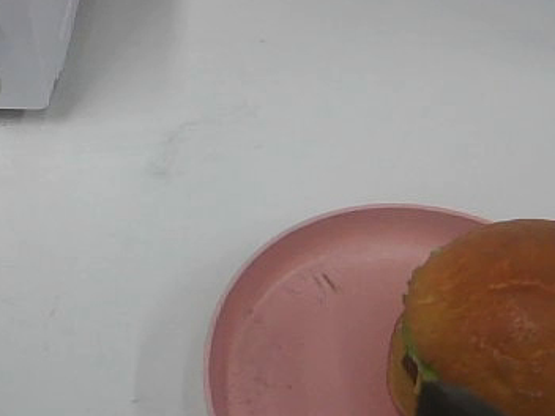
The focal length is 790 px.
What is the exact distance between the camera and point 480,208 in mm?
497

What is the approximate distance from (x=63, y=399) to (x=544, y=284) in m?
0.232

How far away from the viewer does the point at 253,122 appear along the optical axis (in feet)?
1.770

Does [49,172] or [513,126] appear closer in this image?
[49,172]

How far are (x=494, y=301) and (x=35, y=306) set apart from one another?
24.5cm

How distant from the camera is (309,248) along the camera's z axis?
436 millimetres

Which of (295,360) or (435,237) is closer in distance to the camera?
(295,360)

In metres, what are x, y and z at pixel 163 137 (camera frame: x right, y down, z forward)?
(-0.076, -0.047, 0.524)

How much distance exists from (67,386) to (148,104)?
226 mm

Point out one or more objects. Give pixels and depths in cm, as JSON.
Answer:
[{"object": "pink plate", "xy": [300, 394], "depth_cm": 39.1}]

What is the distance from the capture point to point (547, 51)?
0.613 meters

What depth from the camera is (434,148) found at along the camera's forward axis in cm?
53.2

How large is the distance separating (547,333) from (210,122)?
0.980ft

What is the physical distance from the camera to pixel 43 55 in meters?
0.491

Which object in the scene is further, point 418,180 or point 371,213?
point 418,180

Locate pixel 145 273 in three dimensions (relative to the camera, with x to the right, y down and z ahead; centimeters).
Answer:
(-7.5, 3.7, 44.5)

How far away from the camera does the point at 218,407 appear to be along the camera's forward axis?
1.208 ft

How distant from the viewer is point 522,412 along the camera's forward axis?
0.971ft
